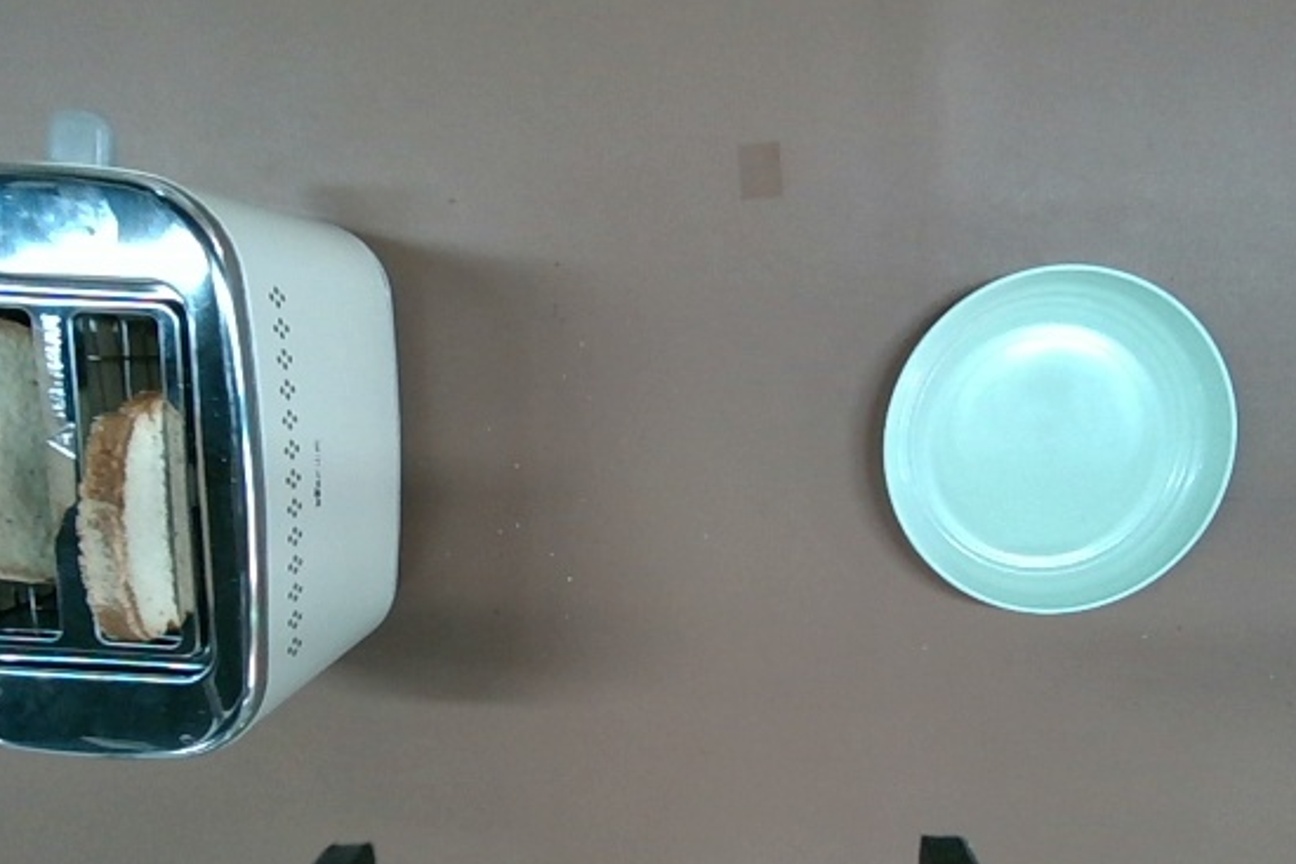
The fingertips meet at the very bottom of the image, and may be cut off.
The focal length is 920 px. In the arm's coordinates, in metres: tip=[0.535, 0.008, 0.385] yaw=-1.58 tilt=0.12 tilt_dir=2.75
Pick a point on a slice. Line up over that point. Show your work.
Slice: at (1, 488)
Spot straight below the gripper: (724, 488)
Gap right in the picture ≈ -0.290 m
Gap up in the picture ≈ 0.036 m
Picture right, in the arm's axes = (cos(yaw), sin(yaw)) = (cos(-1.58), sin(-1.58)) = (-0.009, -1.000)
Picture up, in the arm's axes = (-sin(yaw), cos(yaw)) = (1.000, -0.009)
Move = gap right · picture right + gap up · picture up = -0.290 · (-0.009, -1.000) + 0.036 · (1.000, -0.009) = (0.039, 0.290) m
Goal = tip + move = (0.535, 0.008) + (0.039, 0.290) = (0.574, 0.298) m
Length of the move = √(0.039² + 0.290²) = 0.293 m
Lined up before the move (within 0.02 m)? 0.293 ≥ 0.02, so no
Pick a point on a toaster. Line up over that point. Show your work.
Toaster: at (229, 307)
Spot straight below the gripper: (724, 488)
Gap right in the picture ≈ -0.189 m
Gap up in the picture ≈ 0.107 m
Picture right, in the arm's axes = (cos(yaw), sin(yaw)) = (cos(-1.58), sin(-1.58)) = (-0.009, -1.000)
Picture up, in the arm's axes = (-sin(yaw), cos(yaw)) = (1.000, -0.009)
Move = gap right · picture right + gap up · picture up = -0.189 · (-0.009, -1.000) + 0.107 · (1.000, -0.009) = (0.109, 0.188) m
Goal = tip + move = (0.535, 0.008) + (0.109, 0.188) = (0.644, 0.196) m
Length of the move = √(0.109² + 0.188²) = 0.217 m
Lined up before the move (within 0.02 m)? 0.217 ≥ 0.02, so no
